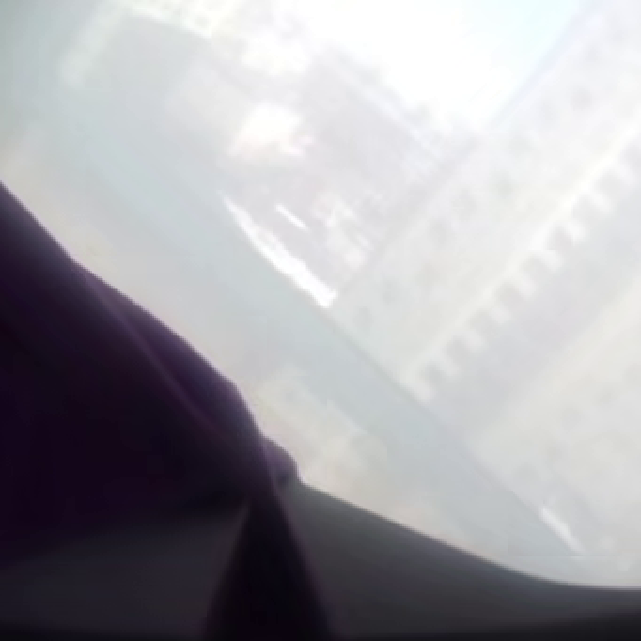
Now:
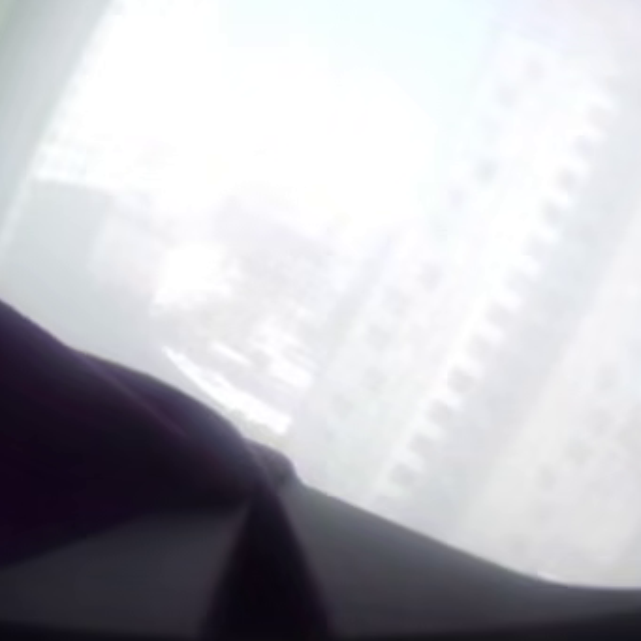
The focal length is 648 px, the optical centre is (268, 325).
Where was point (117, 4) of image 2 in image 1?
out of view
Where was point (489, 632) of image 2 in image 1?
on the gripper
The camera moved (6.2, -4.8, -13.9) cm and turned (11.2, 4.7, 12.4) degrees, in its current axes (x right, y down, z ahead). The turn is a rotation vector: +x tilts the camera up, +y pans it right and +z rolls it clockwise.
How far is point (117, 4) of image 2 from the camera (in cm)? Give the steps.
Match in image 1: out of view, so can't triangulate
Estimated depth ~ 87.5 cm
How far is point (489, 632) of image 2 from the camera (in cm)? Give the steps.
Match in image 1: it moves with the camera, so can't triangulate
Estimated depth ~ 3.6 cm
